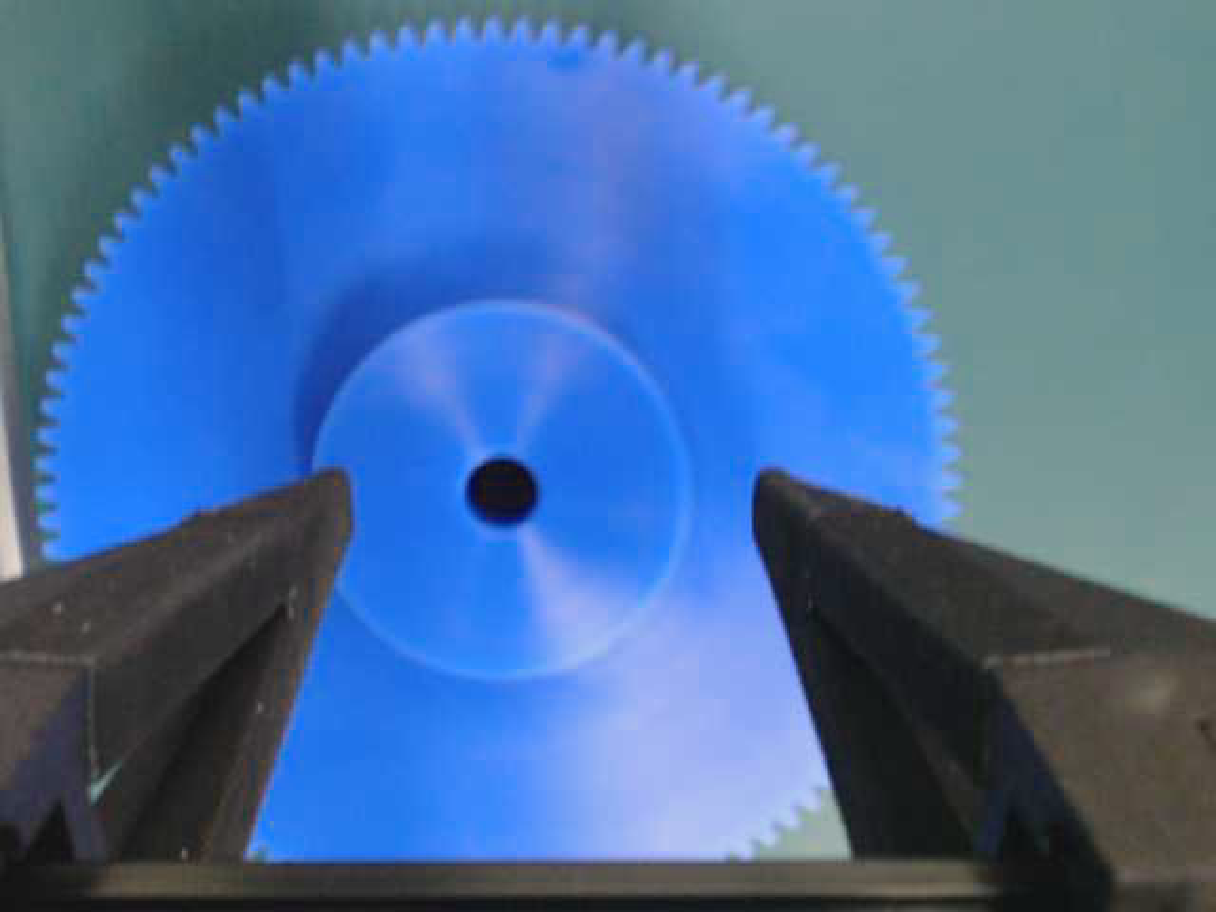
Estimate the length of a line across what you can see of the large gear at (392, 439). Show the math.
Actual size ≈ 13.9 cm
Edge pixels: (42, 439), (945, 439)
Size in the image = 945 - 42 = 903 px
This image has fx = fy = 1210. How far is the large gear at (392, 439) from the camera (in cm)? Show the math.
Depth = focal length * actual size / size in the image = 1210 * 13.9 / 903 = 18.6 cm
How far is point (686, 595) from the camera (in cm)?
18.6
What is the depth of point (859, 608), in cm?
11.1
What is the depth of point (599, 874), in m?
0.071
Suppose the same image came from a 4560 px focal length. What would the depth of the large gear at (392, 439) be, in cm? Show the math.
Depth = focal length * actual size / size in the image = 4560 * 13.9 / 903 = 70.2 cm
